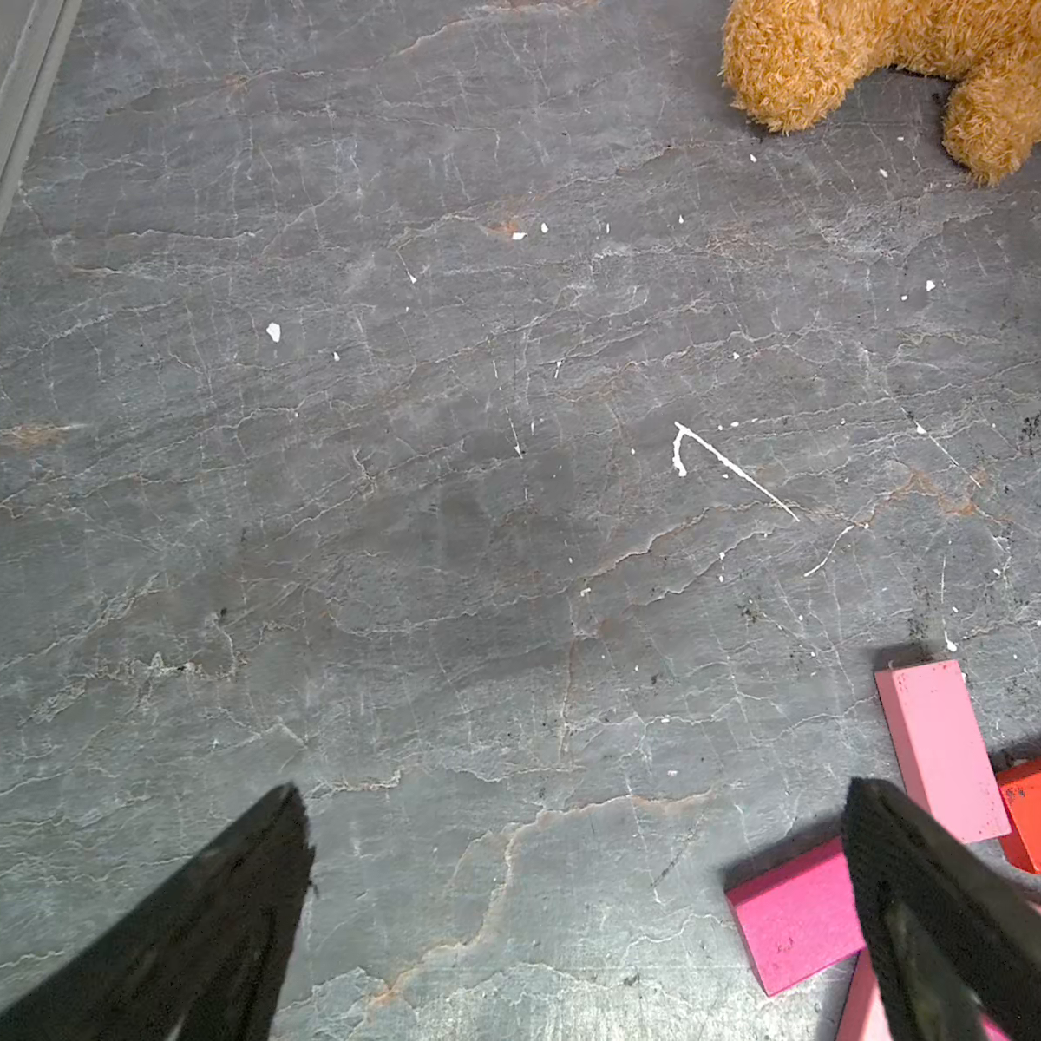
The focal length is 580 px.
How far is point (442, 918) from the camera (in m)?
0.21
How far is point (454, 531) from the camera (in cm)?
25.4
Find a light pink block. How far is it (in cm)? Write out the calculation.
Location: (951, 786)
Endpoints: (899, 766), (982, 740)
Size in the image = √((982 - 899)² + (766 - 740)²) = 87 px
Real size ≈ 3.2 cm
Depth = focal length × real size / size in the image = 580 × 3.2 / 87 = 21.3 cm
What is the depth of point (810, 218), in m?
0.30
